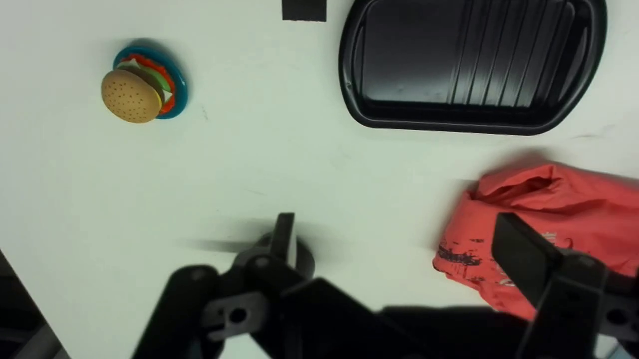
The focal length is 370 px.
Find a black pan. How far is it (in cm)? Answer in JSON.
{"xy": [470, 60], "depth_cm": 40.5}
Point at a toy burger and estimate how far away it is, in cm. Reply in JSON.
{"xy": [133, 94], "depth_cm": 41.7}
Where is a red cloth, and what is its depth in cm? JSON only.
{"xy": [586, 220], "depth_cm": 45.5}
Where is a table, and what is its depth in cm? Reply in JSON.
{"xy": [249, 164], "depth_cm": 53.0}
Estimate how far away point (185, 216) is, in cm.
60.6
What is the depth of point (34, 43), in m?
0.476
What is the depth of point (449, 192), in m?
0.508
